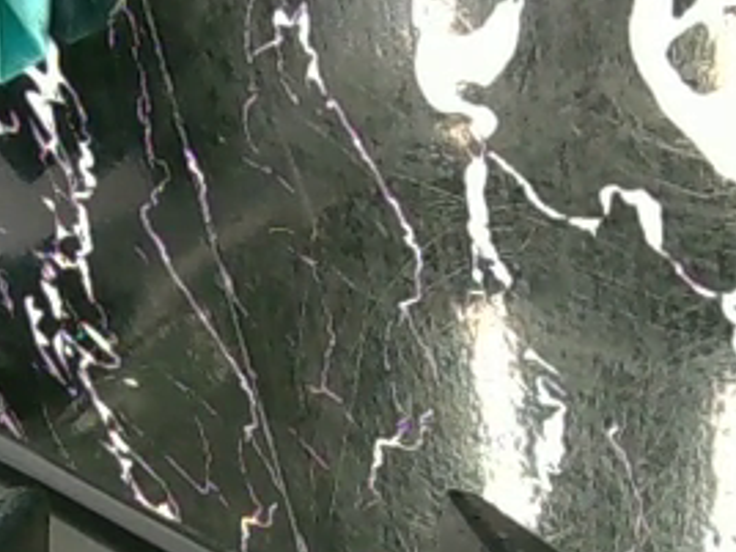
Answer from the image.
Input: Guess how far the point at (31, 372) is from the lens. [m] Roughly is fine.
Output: Roughly 0.37 m from the viewpoint.
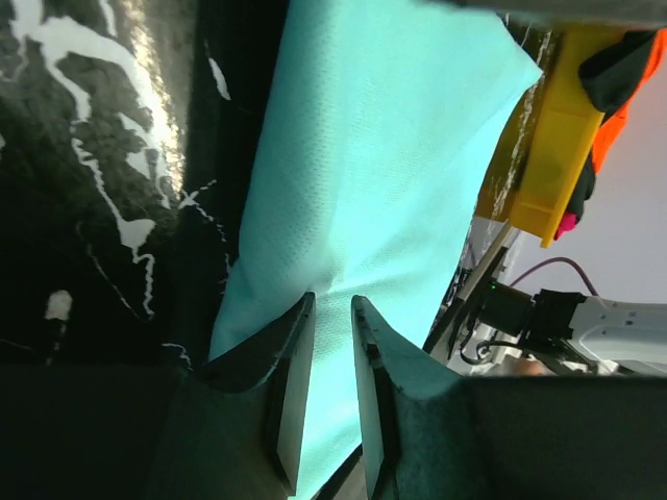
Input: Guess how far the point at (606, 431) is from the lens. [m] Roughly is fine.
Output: Roughly 0.03 m from the viewpoint.
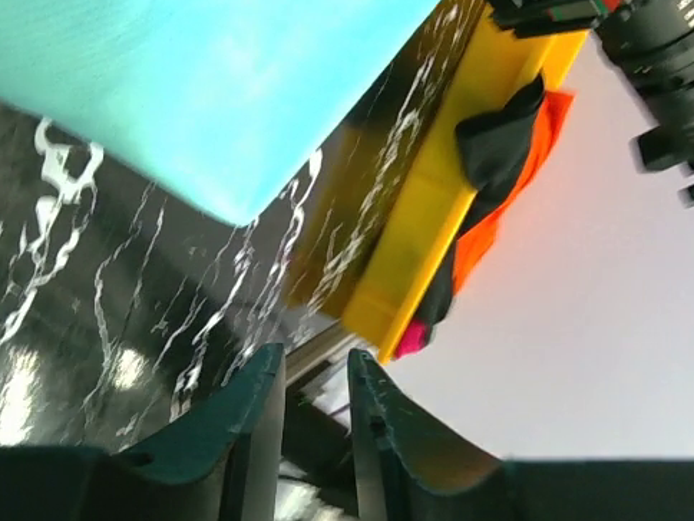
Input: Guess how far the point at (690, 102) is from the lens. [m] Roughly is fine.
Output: Roughly 0.26 m from the viewpoint.
